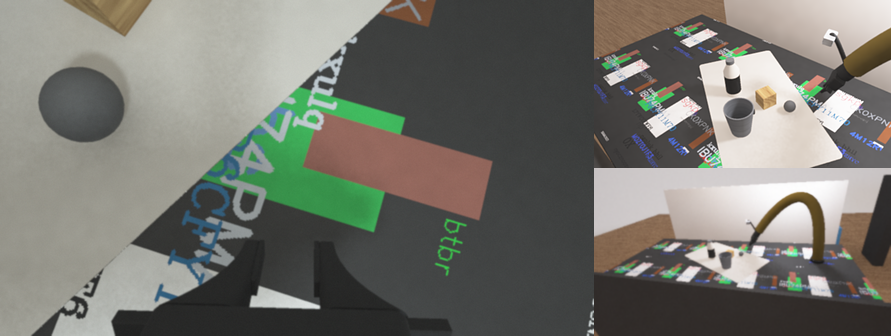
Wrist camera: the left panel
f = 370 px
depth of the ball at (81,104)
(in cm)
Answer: It's roughly 18.3 centimetres from the lens.
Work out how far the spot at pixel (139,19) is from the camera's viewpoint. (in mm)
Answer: 230 millimetres or so.
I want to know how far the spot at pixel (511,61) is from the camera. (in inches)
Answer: It's roughly 8.8 inches from the lens.
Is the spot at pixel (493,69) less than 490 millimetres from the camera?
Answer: Yes.
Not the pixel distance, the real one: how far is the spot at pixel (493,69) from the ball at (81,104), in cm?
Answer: Best guess: 22.7 centimetres.
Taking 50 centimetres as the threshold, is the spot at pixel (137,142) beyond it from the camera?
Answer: No.
